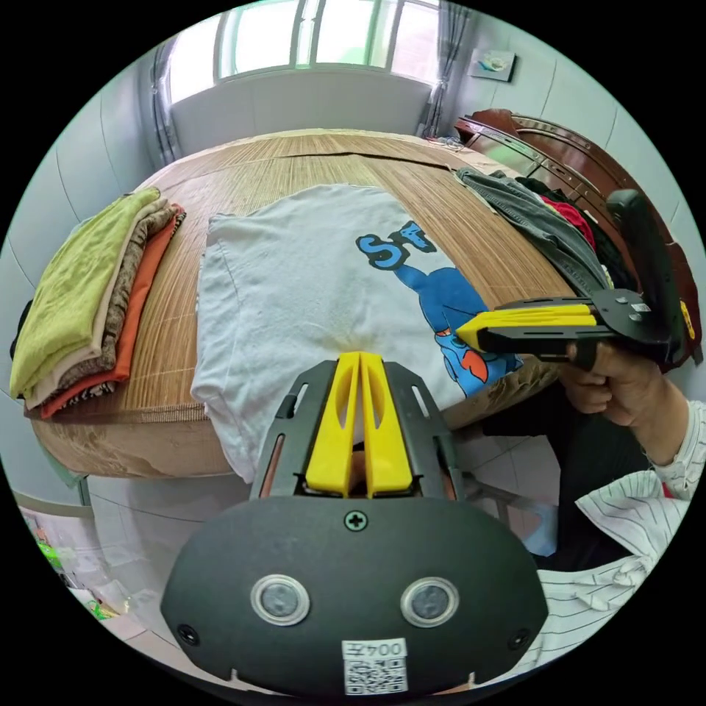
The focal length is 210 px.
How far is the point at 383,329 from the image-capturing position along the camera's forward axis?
248mm

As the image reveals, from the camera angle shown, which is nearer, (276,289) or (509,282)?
(276,289)

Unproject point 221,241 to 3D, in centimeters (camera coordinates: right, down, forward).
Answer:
(-22.6, -20.1, 27.6)

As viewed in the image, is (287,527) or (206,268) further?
(206,268)

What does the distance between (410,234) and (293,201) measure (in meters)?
0.26

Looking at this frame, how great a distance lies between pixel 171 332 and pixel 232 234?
0.623 feet

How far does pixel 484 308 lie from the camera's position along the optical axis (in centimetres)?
25.7

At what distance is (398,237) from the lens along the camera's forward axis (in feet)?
1.04

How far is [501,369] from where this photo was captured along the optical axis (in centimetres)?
21.3

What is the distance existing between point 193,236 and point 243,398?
0.44 metres

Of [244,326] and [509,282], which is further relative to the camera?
[509,282]

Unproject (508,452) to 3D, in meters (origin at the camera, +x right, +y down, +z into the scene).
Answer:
(0.873, 0.523, 0.922)

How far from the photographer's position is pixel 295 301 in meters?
0.25

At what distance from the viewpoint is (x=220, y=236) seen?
27.7cm

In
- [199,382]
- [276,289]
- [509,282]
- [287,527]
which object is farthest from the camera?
[509,282]

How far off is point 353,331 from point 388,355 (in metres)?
0.05

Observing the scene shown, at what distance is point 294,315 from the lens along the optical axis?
239 mm

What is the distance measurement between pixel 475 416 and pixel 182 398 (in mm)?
459

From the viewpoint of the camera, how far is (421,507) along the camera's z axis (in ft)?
0.16

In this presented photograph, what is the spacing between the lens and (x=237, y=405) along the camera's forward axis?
182 mm

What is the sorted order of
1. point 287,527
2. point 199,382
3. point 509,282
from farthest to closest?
point 509,282
point 199,382
point 287,527

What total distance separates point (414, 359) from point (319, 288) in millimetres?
151

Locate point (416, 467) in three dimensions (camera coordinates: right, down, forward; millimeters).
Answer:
(22, 38, 66)
